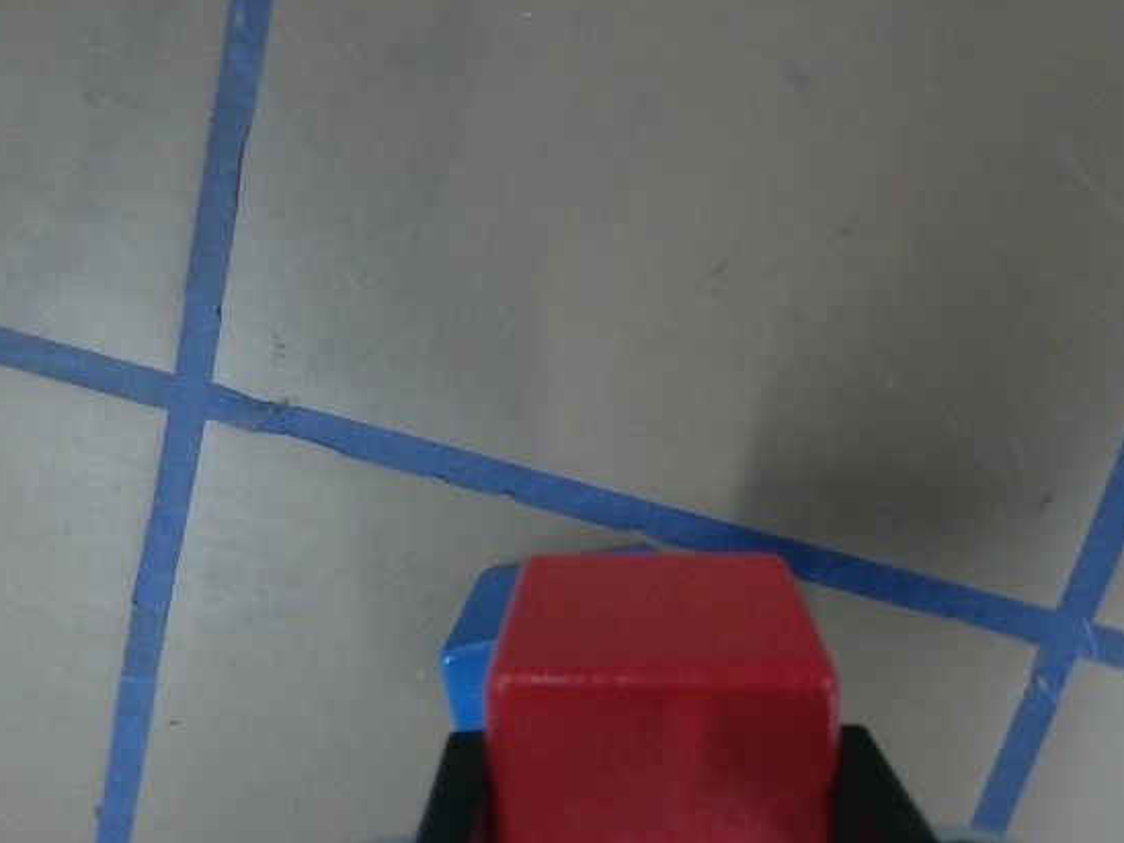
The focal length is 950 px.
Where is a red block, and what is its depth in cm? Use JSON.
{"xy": [665, 723], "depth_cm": 13.2}
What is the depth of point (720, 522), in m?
0.248
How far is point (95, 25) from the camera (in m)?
0.231
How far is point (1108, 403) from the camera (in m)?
0.236
